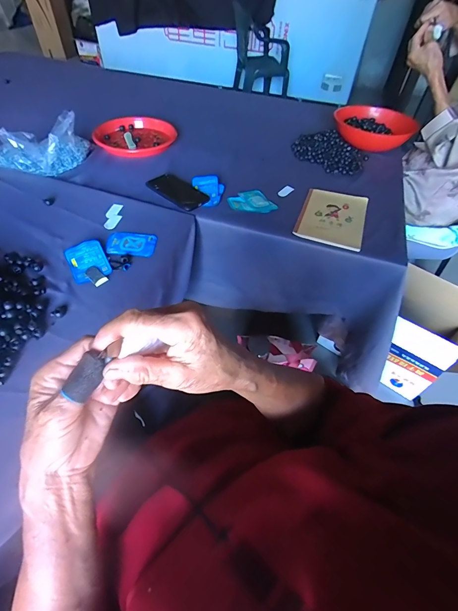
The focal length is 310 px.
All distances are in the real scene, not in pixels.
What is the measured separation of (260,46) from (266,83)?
245mm

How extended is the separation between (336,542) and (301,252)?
594mm

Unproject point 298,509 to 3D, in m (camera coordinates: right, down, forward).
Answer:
(0.050, 0.147, 0.226)

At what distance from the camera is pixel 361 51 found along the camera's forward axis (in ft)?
7.128

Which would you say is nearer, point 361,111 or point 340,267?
point 340,267

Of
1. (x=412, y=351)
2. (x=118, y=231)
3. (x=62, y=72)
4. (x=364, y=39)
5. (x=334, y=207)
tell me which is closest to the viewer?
(x=118, y=231)

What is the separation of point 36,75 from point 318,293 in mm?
1411

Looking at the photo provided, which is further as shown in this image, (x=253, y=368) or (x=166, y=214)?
(x=166, y=214)

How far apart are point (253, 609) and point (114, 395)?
0.164m

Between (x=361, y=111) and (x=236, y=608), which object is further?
(x=361, y=111)

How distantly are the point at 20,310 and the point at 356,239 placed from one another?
642 mm

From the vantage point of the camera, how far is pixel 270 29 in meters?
2.096

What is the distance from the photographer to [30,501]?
239 millimetres

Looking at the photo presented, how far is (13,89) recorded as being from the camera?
118.1 centimetres

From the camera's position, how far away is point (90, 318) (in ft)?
1.678

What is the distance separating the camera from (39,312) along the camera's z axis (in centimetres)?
50.2

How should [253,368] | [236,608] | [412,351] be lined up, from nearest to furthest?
[236,608] < [253,368] < [412,351]

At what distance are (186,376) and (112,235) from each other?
49.2cm

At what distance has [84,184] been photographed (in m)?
0.768

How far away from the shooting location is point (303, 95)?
7.893 ft

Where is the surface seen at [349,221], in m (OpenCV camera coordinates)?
(0.275, -0.193, 0.719)

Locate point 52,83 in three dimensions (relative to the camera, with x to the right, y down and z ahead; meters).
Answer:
(-0.697, -0.877, 1.238)

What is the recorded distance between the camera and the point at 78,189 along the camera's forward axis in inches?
29.43
